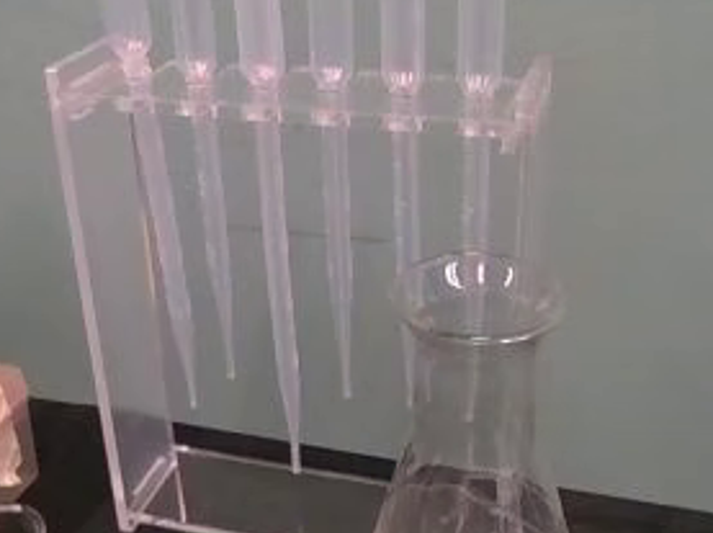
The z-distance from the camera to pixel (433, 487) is 27 cm.
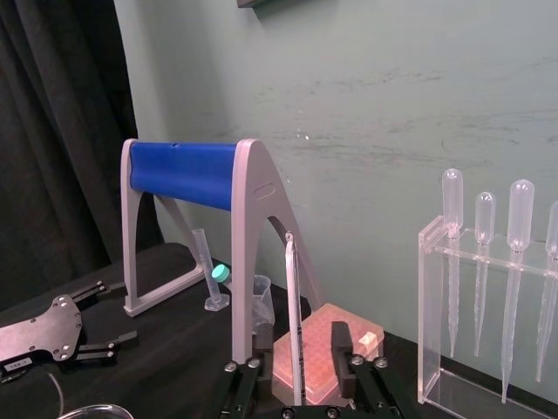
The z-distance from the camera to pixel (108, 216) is 88 cm.
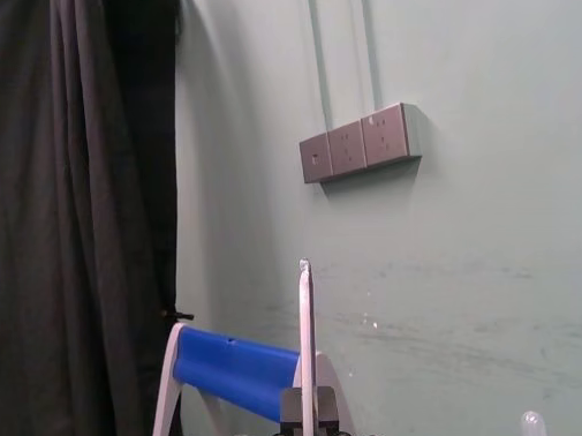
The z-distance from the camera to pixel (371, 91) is 83 cm.
